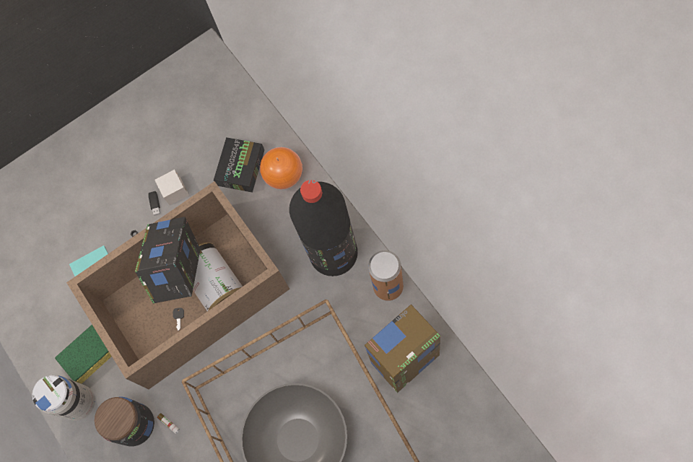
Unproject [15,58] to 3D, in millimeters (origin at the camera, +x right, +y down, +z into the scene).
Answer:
(-558, -292, 1443)

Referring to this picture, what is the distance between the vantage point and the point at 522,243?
217.2cm

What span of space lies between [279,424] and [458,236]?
90.8 cm

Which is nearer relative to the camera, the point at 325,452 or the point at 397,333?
the point at 397,333

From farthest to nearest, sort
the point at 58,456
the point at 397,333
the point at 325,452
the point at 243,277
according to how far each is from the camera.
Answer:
the point at 58,456, the point at 243,277, the point at 325,452, the point at 397,333

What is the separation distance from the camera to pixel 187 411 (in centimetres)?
146.8

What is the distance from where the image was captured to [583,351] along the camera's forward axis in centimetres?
207.1

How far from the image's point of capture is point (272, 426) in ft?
4.726

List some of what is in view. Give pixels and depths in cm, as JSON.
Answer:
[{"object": "jar", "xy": [124, 421], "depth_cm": 137.2}, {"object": "can", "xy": [386, 275], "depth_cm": 137.4}]

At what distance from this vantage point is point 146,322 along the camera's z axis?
1.523m

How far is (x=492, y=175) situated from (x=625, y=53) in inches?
19.98

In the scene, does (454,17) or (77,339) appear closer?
(77,339)

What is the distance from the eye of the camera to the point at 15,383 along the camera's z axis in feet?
6.441

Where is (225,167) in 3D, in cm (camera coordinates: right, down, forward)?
(-22.3, -11.8, 157.7)

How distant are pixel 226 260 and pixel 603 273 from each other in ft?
3.401

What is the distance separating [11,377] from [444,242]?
3.575 ft

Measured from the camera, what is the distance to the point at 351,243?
56.31 inches

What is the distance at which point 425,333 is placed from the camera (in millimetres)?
1306
